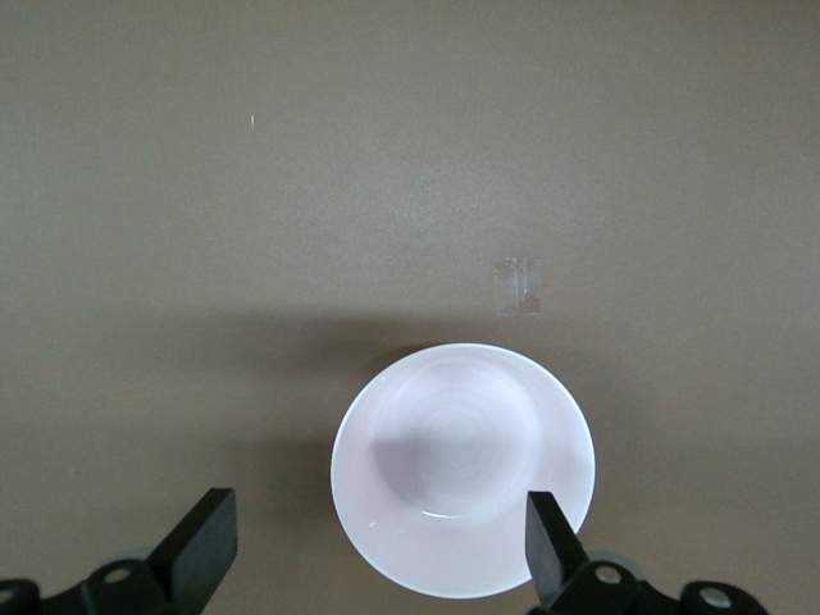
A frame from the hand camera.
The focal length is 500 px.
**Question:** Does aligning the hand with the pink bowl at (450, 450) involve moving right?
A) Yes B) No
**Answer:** A) Yes

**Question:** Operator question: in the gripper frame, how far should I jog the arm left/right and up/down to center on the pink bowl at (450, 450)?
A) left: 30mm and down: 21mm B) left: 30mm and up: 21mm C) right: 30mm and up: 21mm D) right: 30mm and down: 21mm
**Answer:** D) right: 30mm and down: 21mm

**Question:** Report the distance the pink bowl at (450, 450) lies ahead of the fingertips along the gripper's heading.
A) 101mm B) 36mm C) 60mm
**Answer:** A) 101mm

